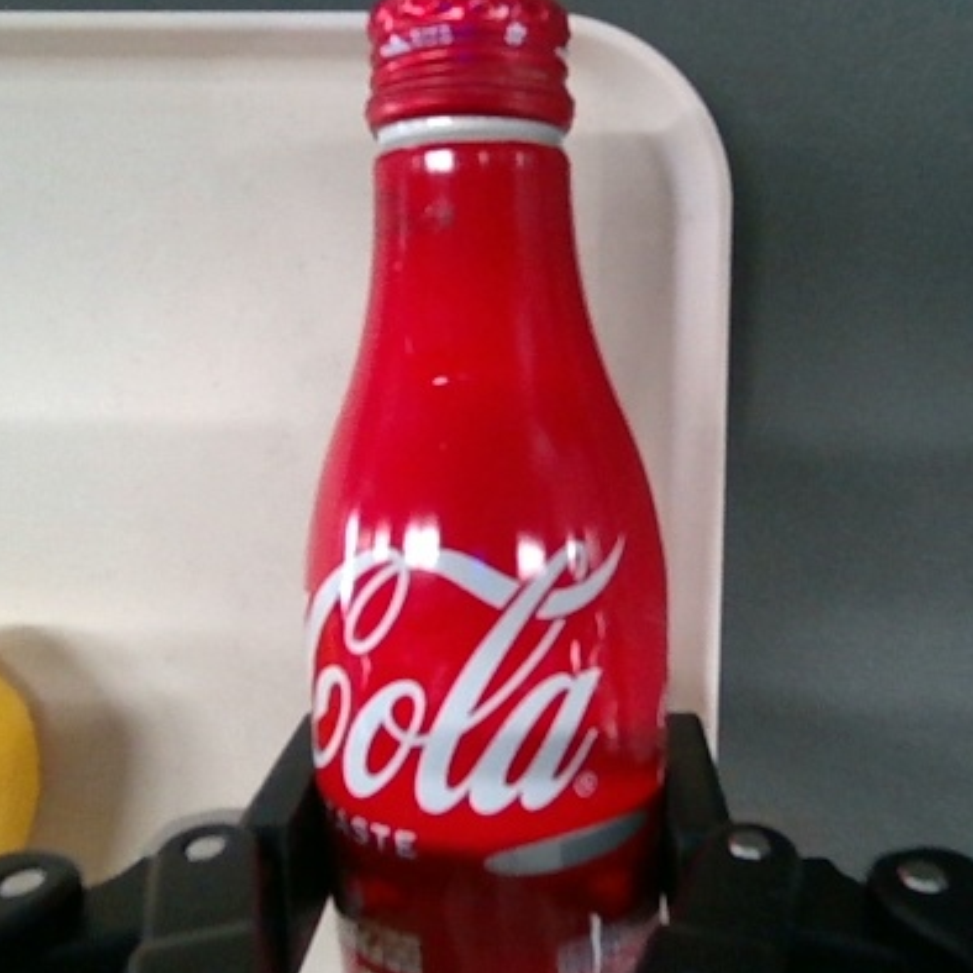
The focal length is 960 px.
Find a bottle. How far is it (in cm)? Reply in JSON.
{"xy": [485, 556], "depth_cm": 11.2}
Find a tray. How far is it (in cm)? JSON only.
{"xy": [58, 277], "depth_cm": 19.3}
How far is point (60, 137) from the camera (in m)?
0.191
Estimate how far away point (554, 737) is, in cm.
11.4
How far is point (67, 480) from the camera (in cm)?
19.5
